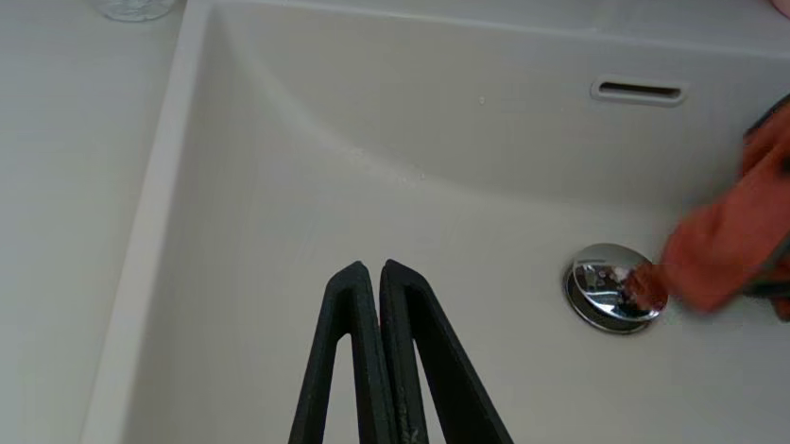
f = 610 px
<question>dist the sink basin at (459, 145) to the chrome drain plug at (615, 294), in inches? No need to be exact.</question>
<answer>approximately 6 inches</answer>
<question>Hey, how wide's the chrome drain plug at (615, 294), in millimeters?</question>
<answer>approximately 68 millimeters</answer>
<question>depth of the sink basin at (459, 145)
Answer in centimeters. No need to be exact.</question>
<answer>approximately 44 centimeters</answer>
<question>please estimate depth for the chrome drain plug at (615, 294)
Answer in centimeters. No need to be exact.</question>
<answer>approximately 42 centimeters</answer>
